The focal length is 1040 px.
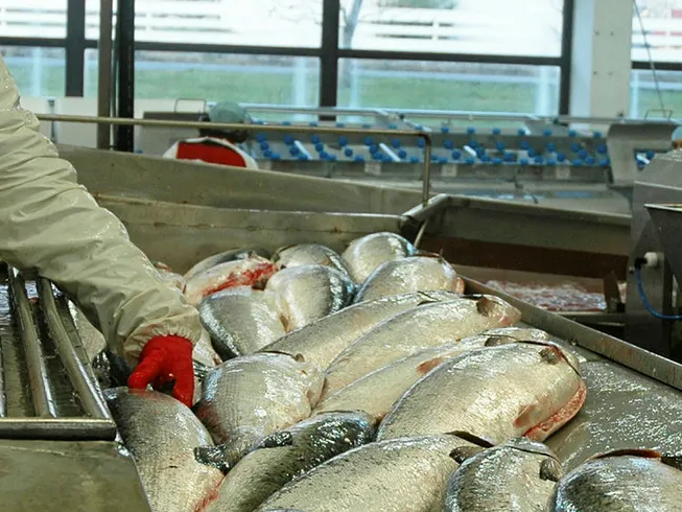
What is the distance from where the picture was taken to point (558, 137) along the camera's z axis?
7.58 meters

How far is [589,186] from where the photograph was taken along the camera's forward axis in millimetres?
7405

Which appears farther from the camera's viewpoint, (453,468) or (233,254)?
(233,254)

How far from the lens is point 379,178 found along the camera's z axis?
7.05m

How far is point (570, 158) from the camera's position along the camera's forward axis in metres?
7.53

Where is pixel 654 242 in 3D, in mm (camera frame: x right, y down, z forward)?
(1211, -50, 4022)

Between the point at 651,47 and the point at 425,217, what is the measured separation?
7210 mm

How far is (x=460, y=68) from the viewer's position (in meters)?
10.2

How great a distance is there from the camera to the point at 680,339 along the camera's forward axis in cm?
409

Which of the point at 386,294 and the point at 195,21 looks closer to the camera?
the point at 386,294

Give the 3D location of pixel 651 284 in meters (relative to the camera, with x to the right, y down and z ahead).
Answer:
(1.21, 0.11, 4.07)

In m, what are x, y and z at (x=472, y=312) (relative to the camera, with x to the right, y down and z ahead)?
(0.29, 0.13, 2.31)

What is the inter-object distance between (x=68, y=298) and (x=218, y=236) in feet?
4.74

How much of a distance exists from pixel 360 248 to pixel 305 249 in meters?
0.17

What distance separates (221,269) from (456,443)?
60.0 inches

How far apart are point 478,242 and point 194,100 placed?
3835 mm

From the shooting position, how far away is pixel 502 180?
7335 millimetres

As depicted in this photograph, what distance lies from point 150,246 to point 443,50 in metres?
7.04

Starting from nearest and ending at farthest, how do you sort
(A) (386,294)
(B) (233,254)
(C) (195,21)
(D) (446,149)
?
(A) (386,294), (B) (233,254), (D) (446,149), (C) (195,21)

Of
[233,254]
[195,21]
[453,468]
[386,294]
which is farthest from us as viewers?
[195,21]

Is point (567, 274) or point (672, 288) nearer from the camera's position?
point (672, 288)

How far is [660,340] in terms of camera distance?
13.5ft

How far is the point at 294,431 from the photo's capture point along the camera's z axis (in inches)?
63.1
